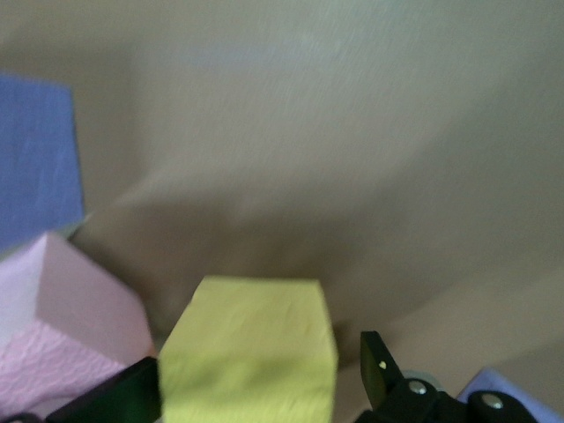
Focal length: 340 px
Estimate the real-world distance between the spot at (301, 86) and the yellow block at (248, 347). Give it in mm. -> roughly 111 millimetres
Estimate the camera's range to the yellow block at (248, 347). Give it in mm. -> roughly 117 millimetres
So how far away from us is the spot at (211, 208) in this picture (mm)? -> roughly 165 millimetres
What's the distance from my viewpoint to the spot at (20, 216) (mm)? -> roughly 131 millimetres
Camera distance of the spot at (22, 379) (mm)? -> roughly 110 millimetres
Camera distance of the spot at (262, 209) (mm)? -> roughly 165 millimetres
